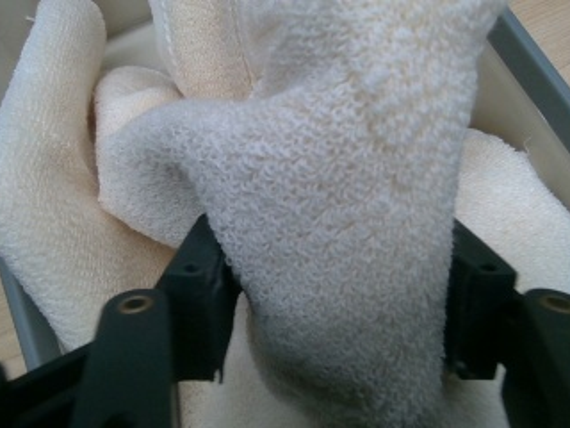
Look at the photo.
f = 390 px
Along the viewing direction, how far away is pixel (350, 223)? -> about 3 inches
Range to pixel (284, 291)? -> about 3 inches
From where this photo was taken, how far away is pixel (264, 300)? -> about 3 inches
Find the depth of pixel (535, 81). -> about 5 inches
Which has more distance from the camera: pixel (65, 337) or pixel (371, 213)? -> pixel (65, 337)
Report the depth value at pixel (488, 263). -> about 3 inches
